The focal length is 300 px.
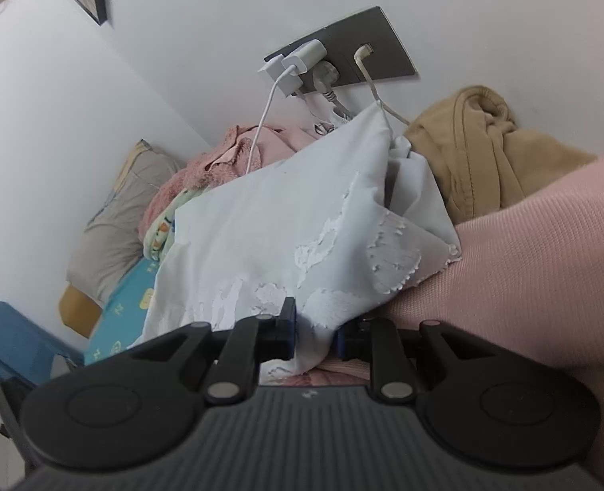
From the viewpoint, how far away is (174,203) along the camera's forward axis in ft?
2.224

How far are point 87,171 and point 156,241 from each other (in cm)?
72.8

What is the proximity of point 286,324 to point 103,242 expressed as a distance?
117.5 cm

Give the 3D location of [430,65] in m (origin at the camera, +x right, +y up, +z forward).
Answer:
(0.126, 0.177, 0.233)

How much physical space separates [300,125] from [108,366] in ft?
1.661

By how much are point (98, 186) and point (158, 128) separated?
0.381 m

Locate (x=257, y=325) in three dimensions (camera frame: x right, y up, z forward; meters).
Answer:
(-0.014, -0.025, 0.091)

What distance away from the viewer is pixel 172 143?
1203mm

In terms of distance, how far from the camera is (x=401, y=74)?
0.262m

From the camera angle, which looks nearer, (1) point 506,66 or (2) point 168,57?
(1) point 506,66

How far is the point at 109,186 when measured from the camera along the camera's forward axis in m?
1.101

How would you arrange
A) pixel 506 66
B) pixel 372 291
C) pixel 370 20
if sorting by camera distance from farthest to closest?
pixel 370 20 > pixel 506 66 > pixel 372 291

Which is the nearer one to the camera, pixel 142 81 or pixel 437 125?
pixel 437 125

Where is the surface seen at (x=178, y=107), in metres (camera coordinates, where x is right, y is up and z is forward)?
(-0.535, 0.584, 1.095)

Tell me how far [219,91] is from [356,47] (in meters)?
0.499

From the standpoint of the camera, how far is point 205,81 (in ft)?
2.143

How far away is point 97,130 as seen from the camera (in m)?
1.001

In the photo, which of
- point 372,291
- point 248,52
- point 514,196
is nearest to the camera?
point 372,291

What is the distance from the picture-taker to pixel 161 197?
760mm

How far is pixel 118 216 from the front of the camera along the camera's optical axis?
3.265 ft

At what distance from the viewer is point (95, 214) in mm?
1024

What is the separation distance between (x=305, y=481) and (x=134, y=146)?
54.90 inches

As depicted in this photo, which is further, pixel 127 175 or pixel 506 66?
pixel 127 175
